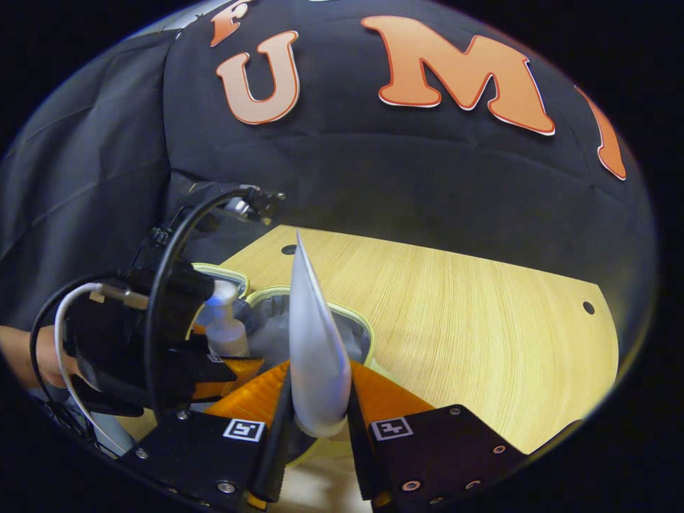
Question: How far does point (263, 309) lie from the point of view of this shot? Give it in millimetres.
Answer: 340

Question: Is point (412, 386) nearer to the point the photo was taken from than point (476, 179)?
Answer: Yes.

Question: Now determine: point (313, 429) or point (273, 332), which is farther from the camera?
Answer: point (273, 332)

Question: From where this photo was taken, how far away is point (507, 236)? Give it in millimetres.
Answer: 452

Question: How far from the camera would you say point (338, 140) is? Give it in millimetres.
Answer: 463

Question: How far apart are point (412, 386) and point (338, 140) in real space, point to point? Give it in millimetres.
Answer: 552

